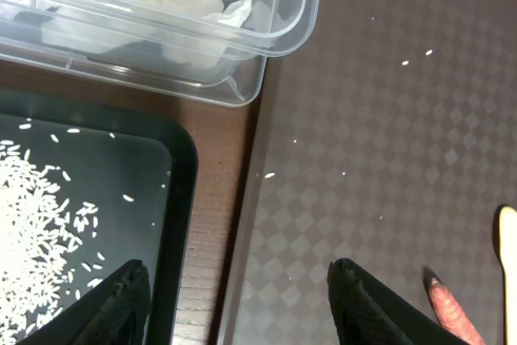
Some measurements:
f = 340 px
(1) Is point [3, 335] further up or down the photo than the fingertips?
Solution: Down.
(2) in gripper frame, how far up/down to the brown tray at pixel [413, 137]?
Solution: 0.036 meters down.
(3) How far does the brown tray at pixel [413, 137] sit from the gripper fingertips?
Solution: 0.234 meters.
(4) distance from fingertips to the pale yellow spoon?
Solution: 0.312 meters.
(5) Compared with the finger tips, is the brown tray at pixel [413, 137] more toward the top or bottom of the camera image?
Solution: Top.
